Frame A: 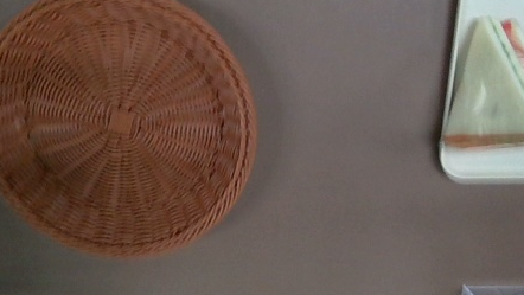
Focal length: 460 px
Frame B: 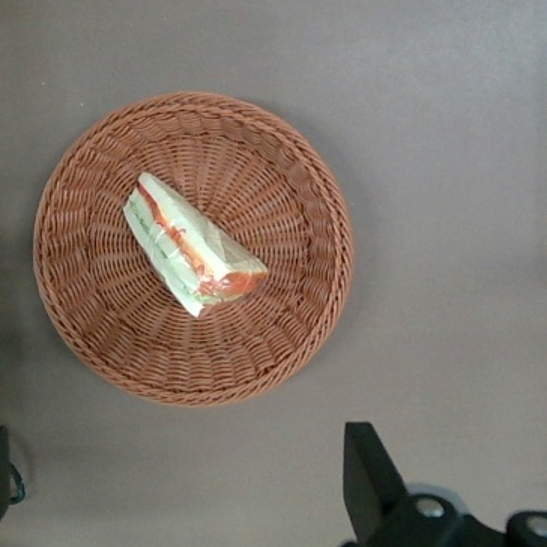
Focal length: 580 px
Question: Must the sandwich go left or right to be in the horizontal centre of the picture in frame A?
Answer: left

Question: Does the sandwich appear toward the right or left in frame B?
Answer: left

